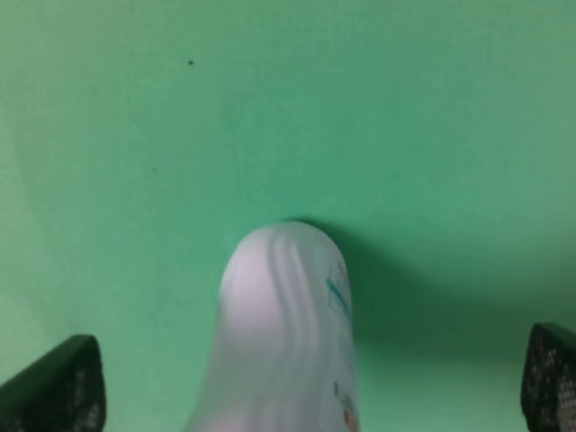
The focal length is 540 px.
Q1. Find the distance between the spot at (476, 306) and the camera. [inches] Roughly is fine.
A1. About 7 in from the camera.

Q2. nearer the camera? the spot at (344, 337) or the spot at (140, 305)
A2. The spot at (344, 337) is nearer the lens.

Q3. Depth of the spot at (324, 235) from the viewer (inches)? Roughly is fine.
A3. It's 7 in away.

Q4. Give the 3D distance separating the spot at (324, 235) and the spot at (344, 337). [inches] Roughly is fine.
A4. I'd say 2 in.

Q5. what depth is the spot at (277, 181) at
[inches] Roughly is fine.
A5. Maybe 7 in.

